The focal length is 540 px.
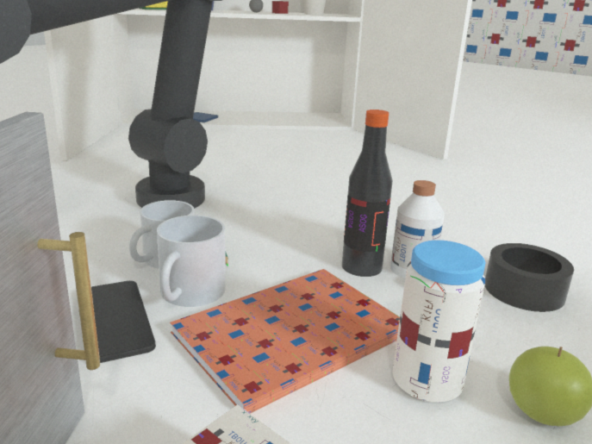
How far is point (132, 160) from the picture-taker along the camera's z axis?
1209 millimetres

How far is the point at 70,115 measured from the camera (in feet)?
3.871

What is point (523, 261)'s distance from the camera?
0.778m

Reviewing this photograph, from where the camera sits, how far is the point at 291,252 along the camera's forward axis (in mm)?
830

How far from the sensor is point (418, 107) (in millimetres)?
1336

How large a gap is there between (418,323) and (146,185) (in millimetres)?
621

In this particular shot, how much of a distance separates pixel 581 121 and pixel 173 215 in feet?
5.037

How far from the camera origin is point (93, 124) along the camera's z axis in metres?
1.307

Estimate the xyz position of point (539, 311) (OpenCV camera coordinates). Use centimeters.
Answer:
(31.6, 11.6, 70.6)

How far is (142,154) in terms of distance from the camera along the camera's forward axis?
94.4cm

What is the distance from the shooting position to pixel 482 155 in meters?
1.366

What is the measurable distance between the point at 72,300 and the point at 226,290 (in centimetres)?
19.5

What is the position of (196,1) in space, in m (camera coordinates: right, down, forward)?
(-0.165, -0.363, 0.869)

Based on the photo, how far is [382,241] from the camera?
0.757 metres

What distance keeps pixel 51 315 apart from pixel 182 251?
0.231m

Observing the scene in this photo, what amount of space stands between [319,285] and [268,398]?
214mm

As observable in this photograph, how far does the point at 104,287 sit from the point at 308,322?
10.74 inches

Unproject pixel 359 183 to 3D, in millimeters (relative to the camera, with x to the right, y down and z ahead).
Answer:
(85, -52, 719)
